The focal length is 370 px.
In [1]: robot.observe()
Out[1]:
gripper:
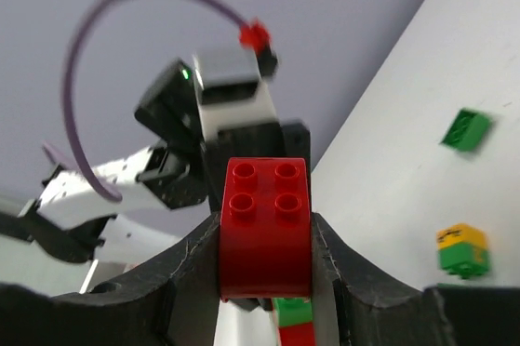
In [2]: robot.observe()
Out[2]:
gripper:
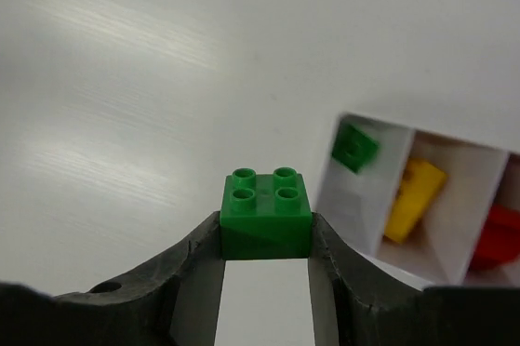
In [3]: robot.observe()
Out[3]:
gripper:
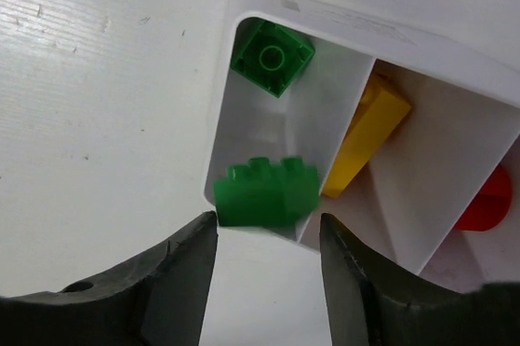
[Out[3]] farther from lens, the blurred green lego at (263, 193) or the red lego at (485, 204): the red lego
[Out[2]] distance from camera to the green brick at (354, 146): 0.305m
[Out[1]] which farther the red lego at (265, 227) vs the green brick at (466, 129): the green brick
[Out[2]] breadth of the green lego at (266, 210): 0.031m
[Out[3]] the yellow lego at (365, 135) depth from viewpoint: 0.182m
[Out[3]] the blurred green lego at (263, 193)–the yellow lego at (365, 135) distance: 0.069m
